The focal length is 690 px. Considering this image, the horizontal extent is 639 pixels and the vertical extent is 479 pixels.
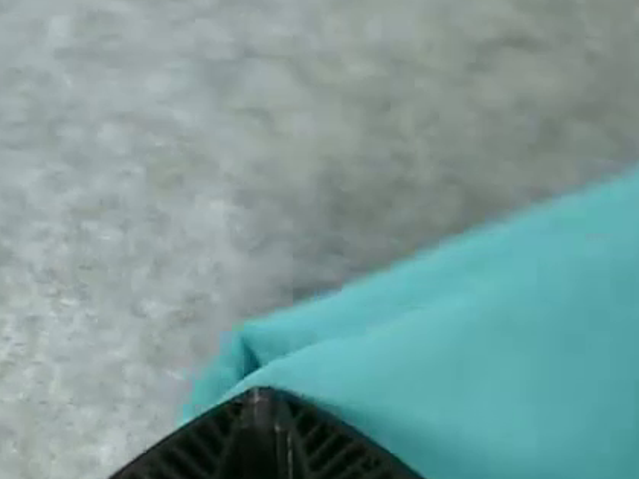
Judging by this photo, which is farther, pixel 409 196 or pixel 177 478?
pixel 409 196

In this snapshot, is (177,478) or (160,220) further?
(160,220)

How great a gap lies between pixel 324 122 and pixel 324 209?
0.69 inches

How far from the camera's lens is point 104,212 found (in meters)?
0.141

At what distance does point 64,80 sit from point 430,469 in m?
0.105

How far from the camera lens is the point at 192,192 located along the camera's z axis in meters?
0.142

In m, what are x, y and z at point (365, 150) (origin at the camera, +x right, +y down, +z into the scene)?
(0.009, -0.018, 0.144)

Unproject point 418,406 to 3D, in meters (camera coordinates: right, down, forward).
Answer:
(0.019, 0.032, 0.131)

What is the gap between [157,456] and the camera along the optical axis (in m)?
0.102

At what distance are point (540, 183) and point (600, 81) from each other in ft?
0.078

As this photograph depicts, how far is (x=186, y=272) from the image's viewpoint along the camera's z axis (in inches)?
5.63

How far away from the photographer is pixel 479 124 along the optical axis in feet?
0.477

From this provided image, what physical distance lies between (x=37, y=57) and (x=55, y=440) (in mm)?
78

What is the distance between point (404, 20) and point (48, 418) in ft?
0.361

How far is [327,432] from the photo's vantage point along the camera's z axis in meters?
0.112

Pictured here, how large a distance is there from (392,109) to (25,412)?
0.099m

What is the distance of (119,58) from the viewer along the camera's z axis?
0.139 m

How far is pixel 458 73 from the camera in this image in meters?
0.144

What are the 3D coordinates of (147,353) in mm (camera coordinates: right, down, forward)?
(-36, 24, 144)

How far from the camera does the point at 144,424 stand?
0.145 meters
